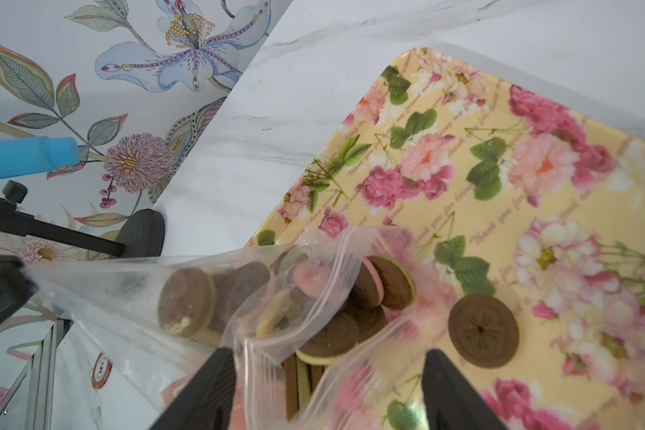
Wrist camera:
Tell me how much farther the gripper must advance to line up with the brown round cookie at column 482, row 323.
~4.7 cm.
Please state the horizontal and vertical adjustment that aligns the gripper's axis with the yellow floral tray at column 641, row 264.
12.7 cm to the right, then 0.2 cm up.
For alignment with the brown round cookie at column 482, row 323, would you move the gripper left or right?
Right.
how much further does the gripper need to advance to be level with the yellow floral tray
~4.4 cm.
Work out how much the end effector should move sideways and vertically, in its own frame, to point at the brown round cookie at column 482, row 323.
7.1 cm to the right, then 3.3 cm down.
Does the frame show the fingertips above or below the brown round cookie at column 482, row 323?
Below.
